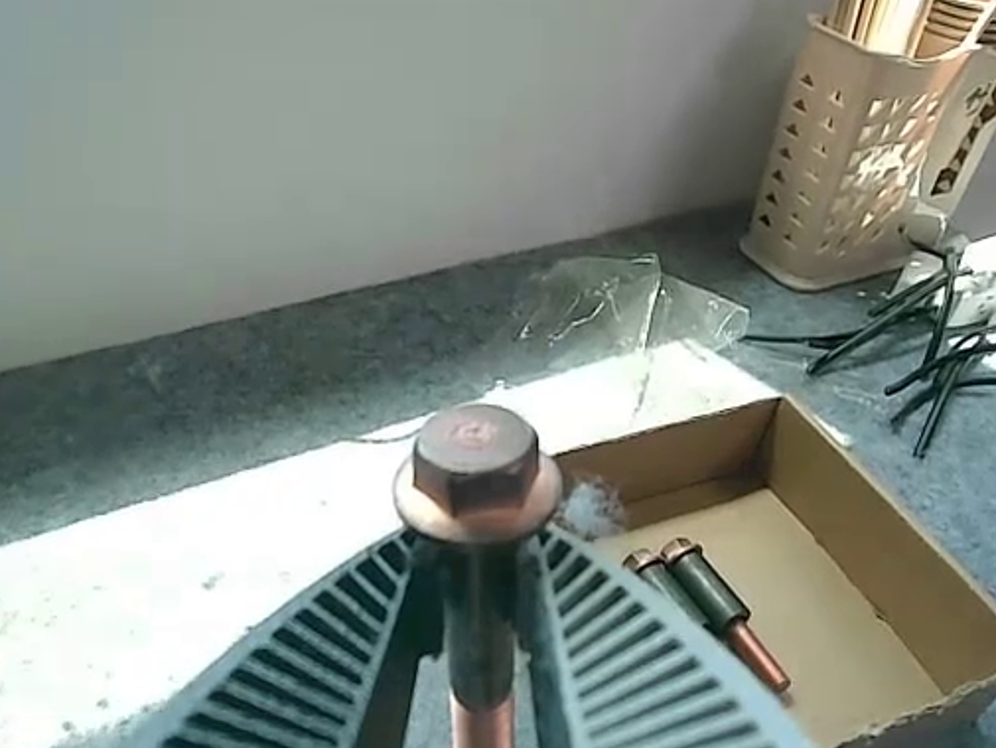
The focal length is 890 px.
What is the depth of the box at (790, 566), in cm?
34.8
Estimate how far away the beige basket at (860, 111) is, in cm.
55.6
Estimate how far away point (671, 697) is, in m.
0.091
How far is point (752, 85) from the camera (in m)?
0.616
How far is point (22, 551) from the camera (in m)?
0.380
